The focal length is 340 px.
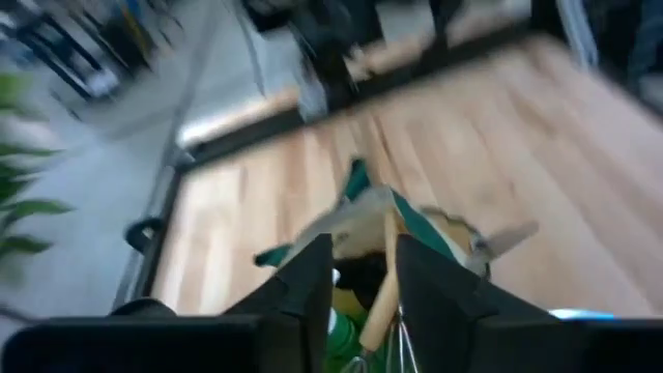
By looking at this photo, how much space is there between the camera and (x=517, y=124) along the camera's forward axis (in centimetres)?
46.8

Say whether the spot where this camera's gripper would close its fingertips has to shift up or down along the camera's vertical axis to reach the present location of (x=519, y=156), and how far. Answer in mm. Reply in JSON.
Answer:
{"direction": "up", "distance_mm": 61}

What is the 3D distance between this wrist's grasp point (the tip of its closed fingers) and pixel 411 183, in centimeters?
37.3

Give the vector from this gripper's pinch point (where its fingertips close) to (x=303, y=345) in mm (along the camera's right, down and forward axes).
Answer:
(-16, 8, -52)

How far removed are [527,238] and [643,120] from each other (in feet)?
0.71

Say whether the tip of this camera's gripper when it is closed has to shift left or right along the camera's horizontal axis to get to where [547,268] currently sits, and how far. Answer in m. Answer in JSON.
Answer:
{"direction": "right", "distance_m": 0.208}

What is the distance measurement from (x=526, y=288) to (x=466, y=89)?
34.0 centimetres

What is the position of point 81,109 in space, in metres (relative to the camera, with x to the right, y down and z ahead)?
(-2.947, -0.934, 3.863)

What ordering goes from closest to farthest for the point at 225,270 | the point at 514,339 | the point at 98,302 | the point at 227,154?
the point at 514,339 < the point at 225,270 < the point at 227,154 < the point at 98,302

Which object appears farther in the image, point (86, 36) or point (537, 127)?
point (86, 36)

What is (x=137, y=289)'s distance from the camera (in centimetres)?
50.7

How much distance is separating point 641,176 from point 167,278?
63.6cm

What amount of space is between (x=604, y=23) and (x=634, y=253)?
17.58 inches

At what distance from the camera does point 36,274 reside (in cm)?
216.9

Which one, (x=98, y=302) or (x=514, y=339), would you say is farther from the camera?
(x=98, y=302)

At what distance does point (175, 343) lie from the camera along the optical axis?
3.6cm

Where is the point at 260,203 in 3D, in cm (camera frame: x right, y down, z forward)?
(-12.2, 2.3, 55.3)

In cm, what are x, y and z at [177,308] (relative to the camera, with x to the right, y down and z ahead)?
(-22.4, 17.0, 47.7)

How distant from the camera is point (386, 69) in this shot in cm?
63.8

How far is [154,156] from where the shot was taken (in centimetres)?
258.8

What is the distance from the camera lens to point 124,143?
2919 mm

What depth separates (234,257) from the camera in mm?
500

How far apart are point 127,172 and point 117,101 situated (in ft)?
5.05

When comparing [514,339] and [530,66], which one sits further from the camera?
[530,66]

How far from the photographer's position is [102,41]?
11.520 feet

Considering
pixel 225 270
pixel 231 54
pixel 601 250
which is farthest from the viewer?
pixel 231 54

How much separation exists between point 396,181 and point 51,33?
4219 millimetres
